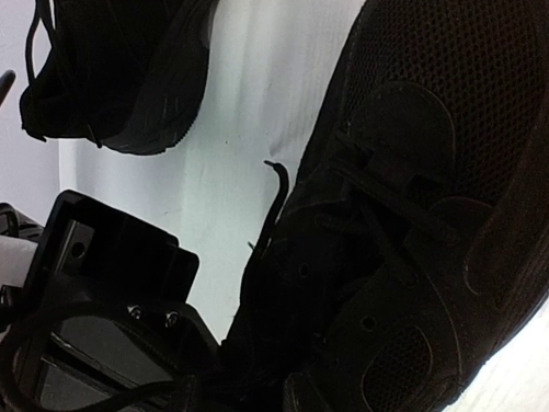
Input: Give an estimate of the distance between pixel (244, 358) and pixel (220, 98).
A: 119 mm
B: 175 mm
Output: B
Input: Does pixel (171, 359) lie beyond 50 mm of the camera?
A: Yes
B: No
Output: A
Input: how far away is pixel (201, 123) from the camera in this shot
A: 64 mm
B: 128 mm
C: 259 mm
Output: C
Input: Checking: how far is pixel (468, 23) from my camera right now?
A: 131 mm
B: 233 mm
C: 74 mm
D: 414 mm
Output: C
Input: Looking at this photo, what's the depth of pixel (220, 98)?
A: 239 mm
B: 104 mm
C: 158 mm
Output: A
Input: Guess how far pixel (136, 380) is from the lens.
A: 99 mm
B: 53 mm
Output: A
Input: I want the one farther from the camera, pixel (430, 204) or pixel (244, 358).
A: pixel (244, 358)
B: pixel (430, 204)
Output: A
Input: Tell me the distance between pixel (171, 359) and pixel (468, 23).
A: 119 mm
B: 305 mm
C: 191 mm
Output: A
